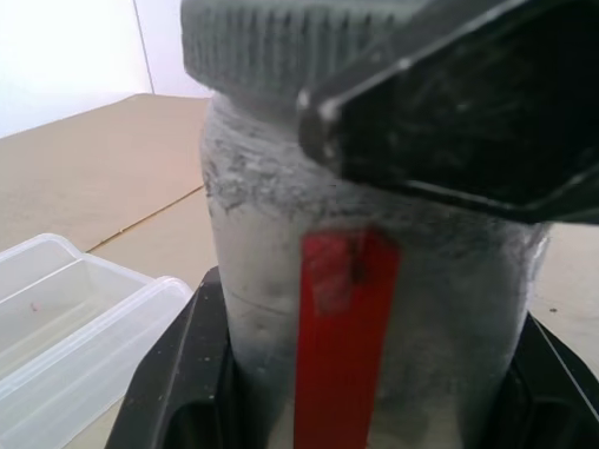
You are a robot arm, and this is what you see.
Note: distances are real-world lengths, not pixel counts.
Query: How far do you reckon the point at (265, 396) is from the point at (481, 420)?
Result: About 30 millimetres
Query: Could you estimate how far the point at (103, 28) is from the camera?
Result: About 782 millimetres
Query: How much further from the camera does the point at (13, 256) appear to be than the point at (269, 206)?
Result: About 190 millimetres
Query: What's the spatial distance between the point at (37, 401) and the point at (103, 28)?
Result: About 764 millimetres
